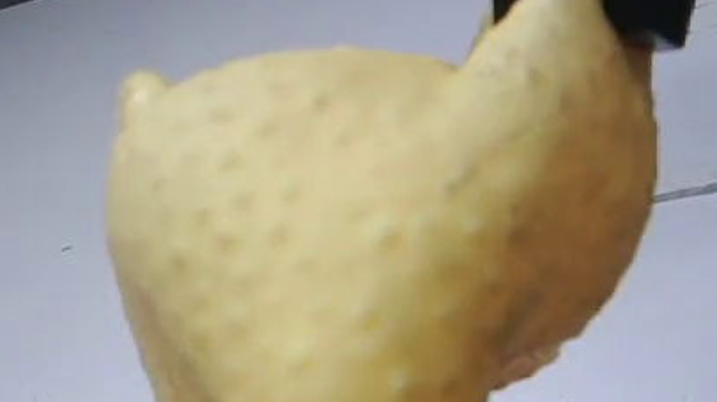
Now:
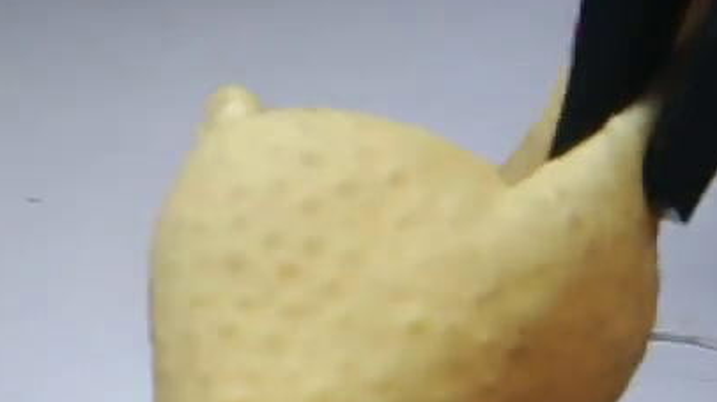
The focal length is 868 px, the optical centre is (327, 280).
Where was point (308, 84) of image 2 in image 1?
[299, 48]
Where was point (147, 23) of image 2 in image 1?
[132, 42]
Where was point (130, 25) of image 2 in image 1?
[116, 49]
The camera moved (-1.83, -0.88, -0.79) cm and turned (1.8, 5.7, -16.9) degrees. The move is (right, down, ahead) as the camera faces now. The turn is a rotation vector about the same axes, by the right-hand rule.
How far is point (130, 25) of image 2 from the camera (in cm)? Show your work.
Match in image 1: (116, 49)
Lens distortion: small
Without the rotation = (116, 49) rotated by (-1.8, -5.7, 16.9) degrees = (100, 7)
Disparity in x = 100 - 130 = -30 px
Pixels from centre = 100 - 327 = -227 px
Depth = (focal length * move right - pixels from centre * move ahead) / disparity = (868 * (-1.83) - (-227) * (-0.79)) / (-30) = (-1588.44 - 179.33) / (-30) = -1767.77 / (-30) = 58.9 cm
